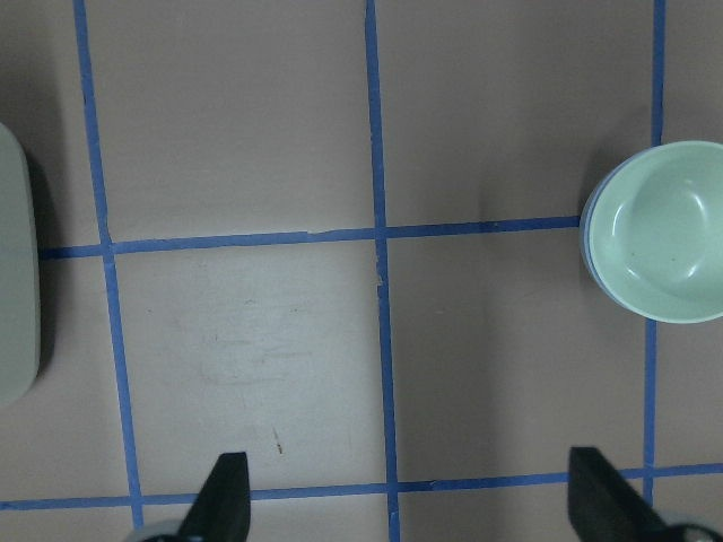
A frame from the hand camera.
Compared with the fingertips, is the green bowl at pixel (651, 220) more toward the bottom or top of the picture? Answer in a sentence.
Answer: The green bowl at pixel (651, 220) is nearer the top of the picture than the fingertips.
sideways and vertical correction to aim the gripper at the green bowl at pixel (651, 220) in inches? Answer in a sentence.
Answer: I'd say 9.1 in to the right and 2.7 in up.
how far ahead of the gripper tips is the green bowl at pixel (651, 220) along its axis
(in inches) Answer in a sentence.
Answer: I'd say 11.8 in.
